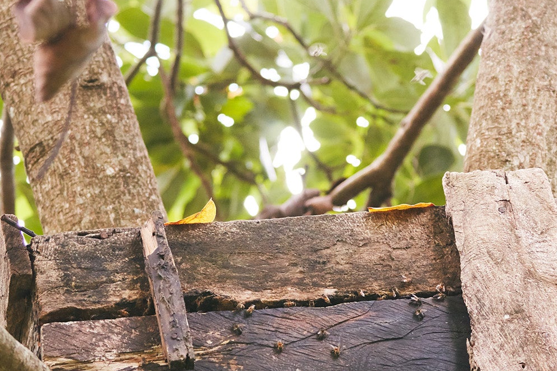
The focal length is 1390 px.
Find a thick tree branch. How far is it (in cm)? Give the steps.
Pixel: (403, 132)
Opposite edges: (320, 213), (481, 29)
Span in pixels = sqrt((481 - 320)**2 + (213 - 29)**2) = 244 px
Actual span ~ 30.2 cm
Distance = focal length * actual span / span in pixels = 1390 * 30.2 / 244 = 172.0 cm
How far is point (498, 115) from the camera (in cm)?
141.8
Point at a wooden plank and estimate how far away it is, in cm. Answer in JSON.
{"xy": [330, 259], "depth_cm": 116.5}
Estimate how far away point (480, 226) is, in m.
1.173
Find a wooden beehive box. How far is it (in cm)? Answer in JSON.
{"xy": [314, 351], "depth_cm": 112.0}
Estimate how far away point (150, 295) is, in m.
1.126
